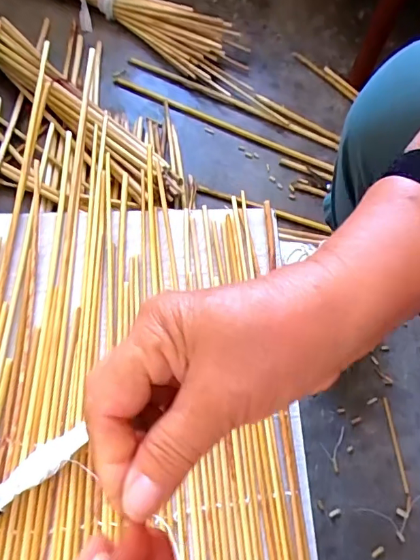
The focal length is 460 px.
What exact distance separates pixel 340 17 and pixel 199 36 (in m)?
0.38

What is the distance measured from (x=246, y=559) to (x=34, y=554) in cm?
15.0

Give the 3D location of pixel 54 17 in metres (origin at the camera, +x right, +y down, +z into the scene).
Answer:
(-0.325, -0.551, 0.971)

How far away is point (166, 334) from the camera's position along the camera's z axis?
6.88 inches

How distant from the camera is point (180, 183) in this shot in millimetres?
801

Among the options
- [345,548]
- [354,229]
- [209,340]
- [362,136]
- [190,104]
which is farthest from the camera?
[190,104]

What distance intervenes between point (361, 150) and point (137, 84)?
0.68 meters

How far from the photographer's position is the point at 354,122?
355 millimetres

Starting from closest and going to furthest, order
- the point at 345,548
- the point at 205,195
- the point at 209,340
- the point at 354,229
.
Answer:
1. the point at 209,340
2. the point at 354,229
3. the point at 345,548
4. the point at 205,195

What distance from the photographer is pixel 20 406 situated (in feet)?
1.18

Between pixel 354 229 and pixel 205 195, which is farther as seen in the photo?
pixel 205 195

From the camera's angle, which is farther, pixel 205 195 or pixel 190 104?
pixel 190 104

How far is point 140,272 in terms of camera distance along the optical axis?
1.322 ft

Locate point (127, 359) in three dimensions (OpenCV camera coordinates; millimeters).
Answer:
(-32, 30, 176)

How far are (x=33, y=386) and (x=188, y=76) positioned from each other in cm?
75.8

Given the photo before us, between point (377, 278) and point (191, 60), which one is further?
point (191, 60)

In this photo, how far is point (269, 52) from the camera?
0.97 meters

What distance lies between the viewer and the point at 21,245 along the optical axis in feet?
1.36

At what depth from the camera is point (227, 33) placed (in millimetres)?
926

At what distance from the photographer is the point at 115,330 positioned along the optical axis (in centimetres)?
38.4

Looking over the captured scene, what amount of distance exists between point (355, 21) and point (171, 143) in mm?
594

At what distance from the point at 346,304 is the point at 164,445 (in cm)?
8.7

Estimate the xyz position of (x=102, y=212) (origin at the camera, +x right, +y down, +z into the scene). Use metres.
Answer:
(-0.099, -0.063, 0.426)
